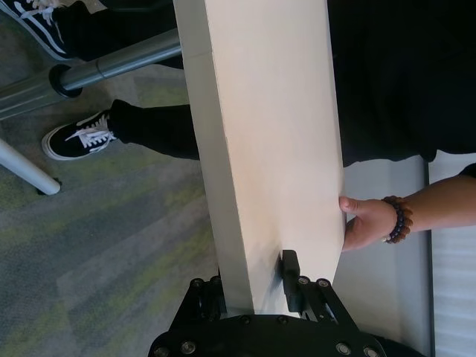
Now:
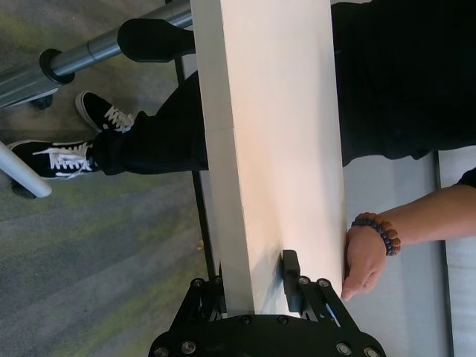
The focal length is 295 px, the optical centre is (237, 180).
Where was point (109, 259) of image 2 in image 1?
[144, 222]
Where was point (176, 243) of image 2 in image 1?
[195, 206]
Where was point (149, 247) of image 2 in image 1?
[174, 210]
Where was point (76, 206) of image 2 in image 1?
[114, 177]
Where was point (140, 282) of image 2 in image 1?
[169, 240]
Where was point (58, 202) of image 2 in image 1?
[101, 174]
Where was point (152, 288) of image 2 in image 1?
[179, 245]
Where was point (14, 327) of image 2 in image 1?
[81, 276]
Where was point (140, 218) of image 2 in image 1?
[164, 185]
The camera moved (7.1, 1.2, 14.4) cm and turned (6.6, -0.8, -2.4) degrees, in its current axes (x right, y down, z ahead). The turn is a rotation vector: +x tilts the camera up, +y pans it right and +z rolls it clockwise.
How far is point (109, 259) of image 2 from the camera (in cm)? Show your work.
Same point in image 1: (144, 222)
Lens distortion: small
With the camera's turn undone = (144, 222) rotated by (-6.6, 0.8, 2.4) degrees = (144, 253)
Parallax in x = 144 - 109 = 35 px
Pixels from centre = 144 - 237 = -93 px
Depth = (focal length · move right - pixels from centre · move ahead) / parallax = (295 · 7.1 - (-93) · 14.4) / 35 = (2094.5 - (-1339.2)) / 35 = 3433.7 / 35 = 98.1 cm
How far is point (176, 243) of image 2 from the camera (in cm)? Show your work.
Same point in image 1: (195, 206)
Lens distortion: small
With the camera's turn undone = (195, 206) rotated by (-6.6, 0.8, 2.4) degrees = (197, 239)
Parallax in x = 197 - 176 = 21 px
Pixels from centre = 197 - 237 = -40 px
Depth = (focal length · move right - pixels from centre · move ahead) / parallax = (295 · 7.1 - (-40) · 14.4) / 21 = (2094.5 - (-576)) / 21 = 2670.5 / 21 = 127.2 cm
